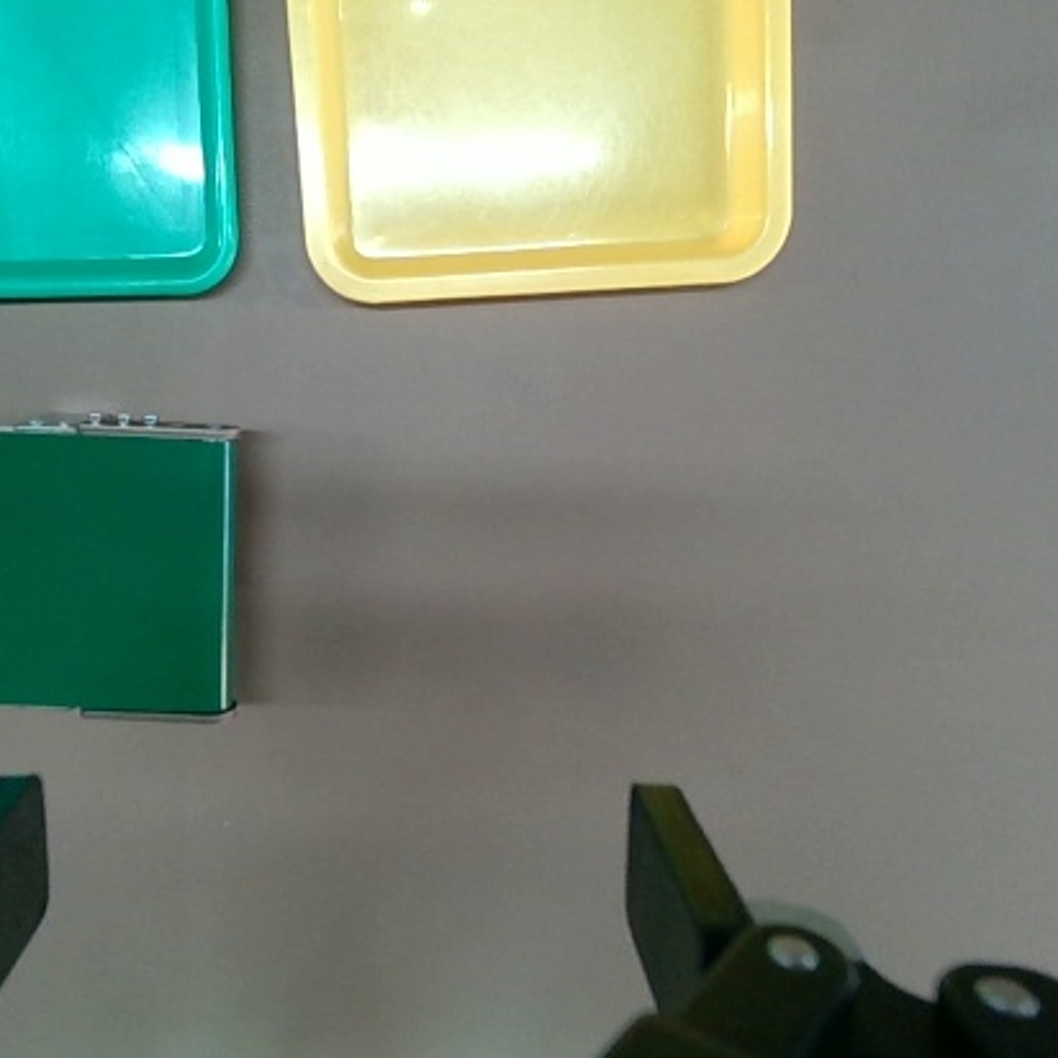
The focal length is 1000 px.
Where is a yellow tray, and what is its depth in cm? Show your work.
Location: (540, 11)
Opposite edges: (295, 64), (790, 56)
Apparent size = sqrt((790 - 295)^2 + (64 - 56)^2) = 495 px
Actual size: about 26.6 cm
Depth = focal length * actual size / apparent size = 1000 * 26.6 / 495 = 53.7 cm
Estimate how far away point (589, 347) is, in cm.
57.3
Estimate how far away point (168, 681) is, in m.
0.534
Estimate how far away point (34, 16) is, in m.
0.547
